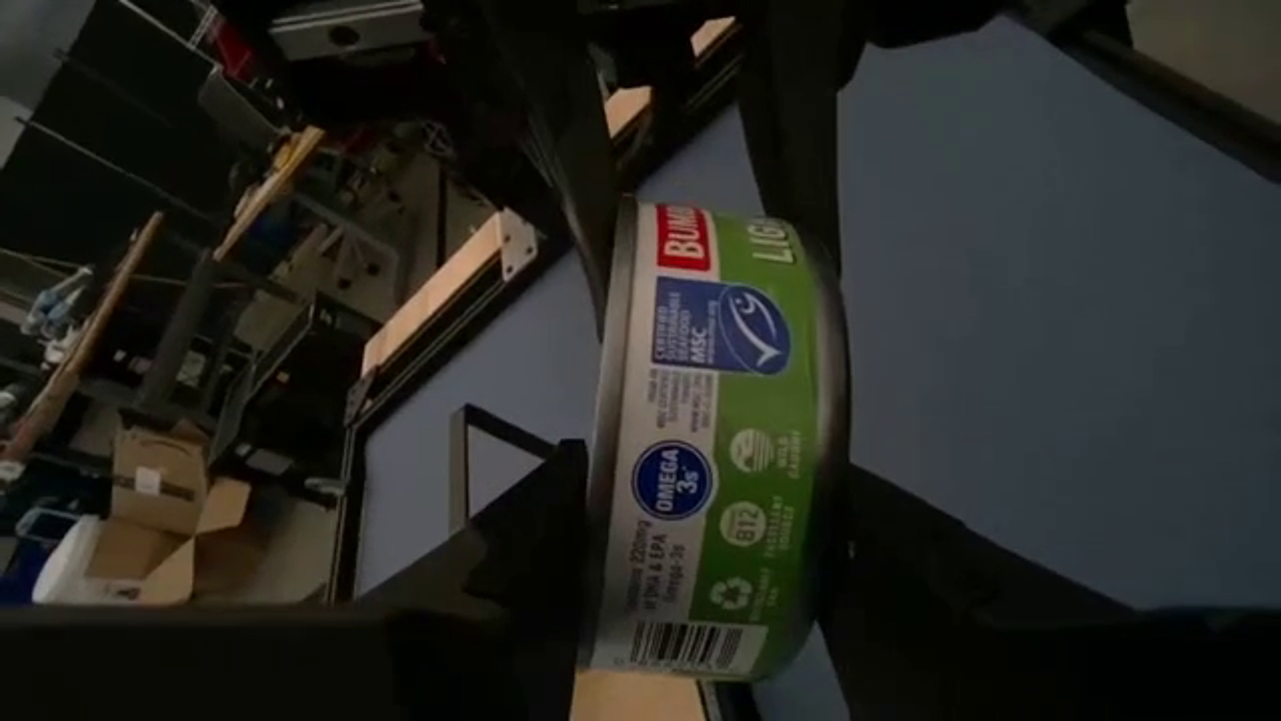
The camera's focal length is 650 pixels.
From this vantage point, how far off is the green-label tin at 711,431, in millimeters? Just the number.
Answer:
90
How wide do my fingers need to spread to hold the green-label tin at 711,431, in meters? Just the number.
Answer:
0.036
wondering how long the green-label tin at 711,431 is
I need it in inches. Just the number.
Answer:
2.9
